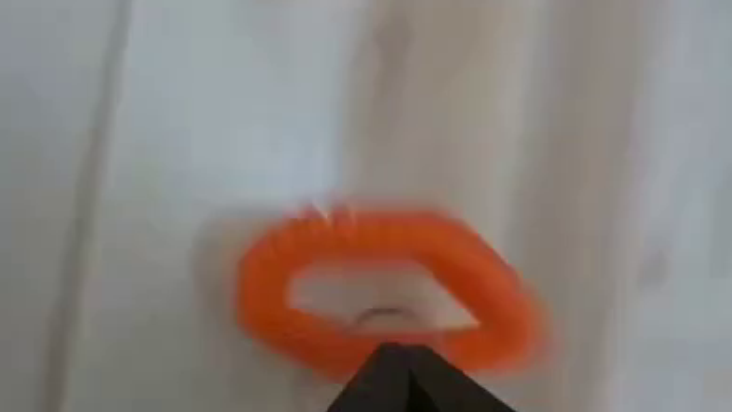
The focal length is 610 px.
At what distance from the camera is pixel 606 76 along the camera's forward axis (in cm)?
15.4

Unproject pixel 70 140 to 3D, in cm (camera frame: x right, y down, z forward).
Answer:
(-5.1, -1.1, 10.5)

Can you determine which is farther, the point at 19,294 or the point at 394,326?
the point at 394,326

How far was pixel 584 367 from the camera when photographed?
0.150 m

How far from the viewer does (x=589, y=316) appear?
0.497ft

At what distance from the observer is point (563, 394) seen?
0.485 ft

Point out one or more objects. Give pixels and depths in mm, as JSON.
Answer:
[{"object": "orange spring keychain", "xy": [381, 285], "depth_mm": 128}]

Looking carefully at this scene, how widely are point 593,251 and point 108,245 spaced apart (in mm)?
112

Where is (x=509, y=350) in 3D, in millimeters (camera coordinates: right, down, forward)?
(32, 33, 136)

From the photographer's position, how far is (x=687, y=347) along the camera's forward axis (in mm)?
165

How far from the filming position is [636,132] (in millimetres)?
158

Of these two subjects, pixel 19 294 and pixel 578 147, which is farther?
pixel 578 147

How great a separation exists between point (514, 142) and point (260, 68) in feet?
0.198

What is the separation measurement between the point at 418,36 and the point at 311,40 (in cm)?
2.4

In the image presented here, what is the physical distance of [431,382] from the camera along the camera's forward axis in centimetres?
8.6

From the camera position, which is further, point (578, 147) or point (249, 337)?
point (578, 147)

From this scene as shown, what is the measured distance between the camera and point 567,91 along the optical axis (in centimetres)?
14.9

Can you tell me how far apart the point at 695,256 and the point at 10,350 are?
0.164 meters
